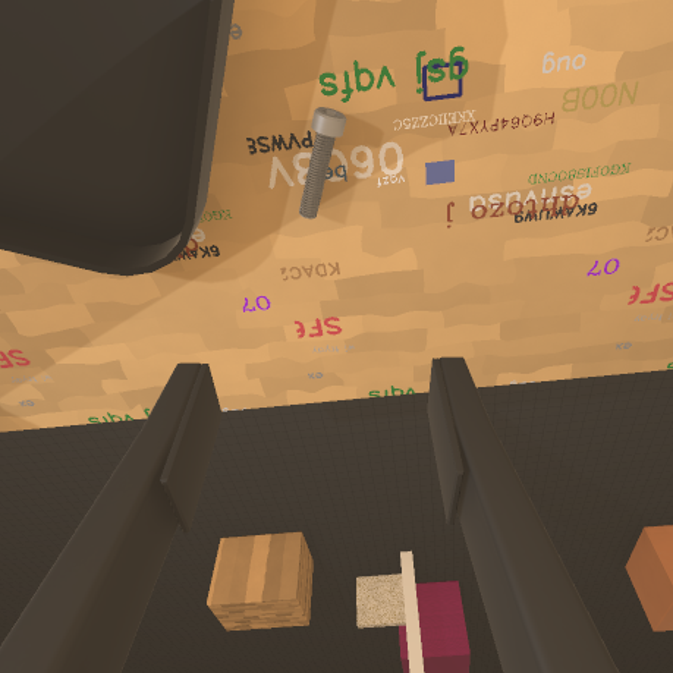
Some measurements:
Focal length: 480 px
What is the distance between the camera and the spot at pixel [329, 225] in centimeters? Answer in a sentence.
The spot at pixel [329, 225] sits about 31.9 centimetres away.
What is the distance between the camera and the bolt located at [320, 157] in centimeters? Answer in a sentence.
The bolt located at [320, 157] sits about 27.5 centimetres away.
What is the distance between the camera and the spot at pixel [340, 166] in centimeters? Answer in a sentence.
The spot at pixel [340, 166] sits about 29.2 centimetres away.
